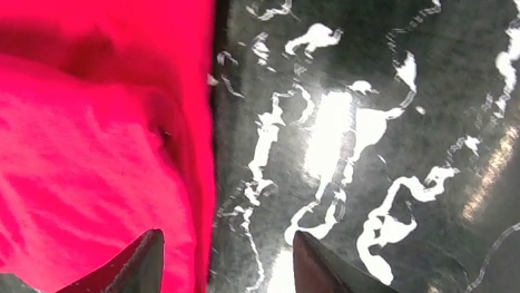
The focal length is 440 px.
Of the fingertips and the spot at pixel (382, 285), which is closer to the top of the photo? the fingertips
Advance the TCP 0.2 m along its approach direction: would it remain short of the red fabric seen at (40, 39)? no
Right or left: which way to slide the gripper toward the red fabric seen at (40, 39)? left
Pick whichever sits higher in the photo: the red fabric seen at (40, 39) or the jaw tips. the red fabric seen at (40, 39)
